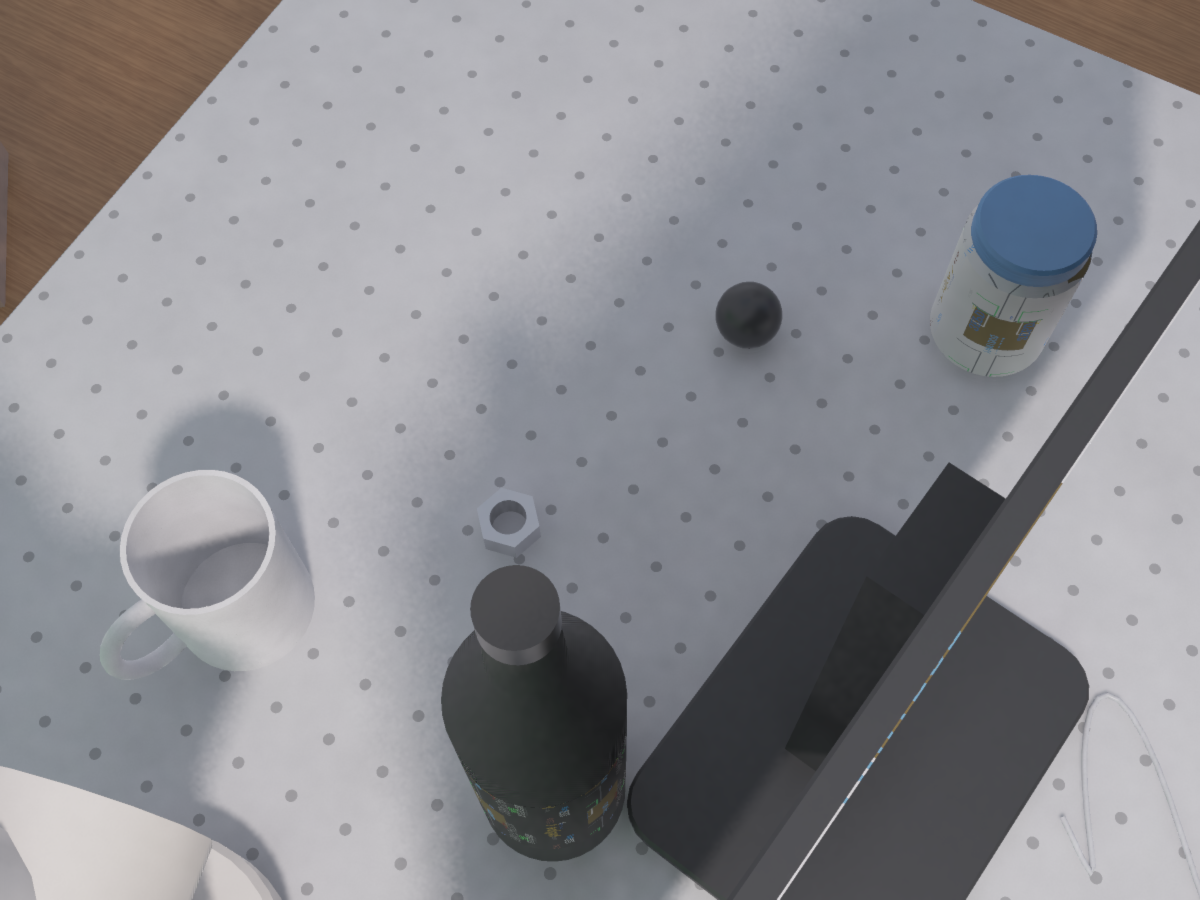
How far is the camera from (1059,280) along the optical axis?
2.442ft

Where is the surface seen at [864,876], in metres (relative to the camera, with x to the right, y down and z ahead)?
(0.134, 0.216, 0.713)

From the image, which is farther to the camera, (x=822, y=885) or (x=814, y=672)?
(x=814, y=672)

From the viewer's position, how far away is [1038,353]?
82.9 centimetres

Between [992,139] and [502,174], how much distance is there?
0.318 meters

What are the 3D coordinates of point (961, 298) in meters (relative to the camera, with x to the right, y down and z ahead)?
(0.202, -0.085, 0.789)

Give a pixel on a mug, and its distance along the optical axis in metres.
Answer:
(205, 565), 0.793 metres

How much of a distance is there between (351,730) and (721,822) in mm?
203

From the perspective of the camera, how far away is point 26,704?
0.765 m

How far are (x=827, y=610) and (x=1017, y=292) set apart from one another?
19.9cm

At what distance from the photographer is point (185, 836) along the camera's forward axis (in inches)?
21.45

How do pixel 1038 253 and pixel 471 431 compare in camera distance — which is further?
pixel 471 431

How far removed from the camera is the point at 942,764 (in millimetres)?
736

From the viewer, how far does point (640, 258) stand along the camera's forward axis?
34.60 inches

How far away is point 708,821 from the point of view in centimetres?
72.5

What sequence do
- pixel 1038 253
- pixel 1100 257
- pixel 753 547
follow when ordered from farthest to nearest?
pixel 1100 257 → pixel 753 547 → pixel 1038 253

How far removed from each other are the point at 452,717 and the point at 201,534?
270mm

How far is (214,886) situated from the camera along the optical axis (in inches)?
27.18

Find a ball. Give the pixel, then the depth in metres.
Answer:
(748, 315), 0.818 metres
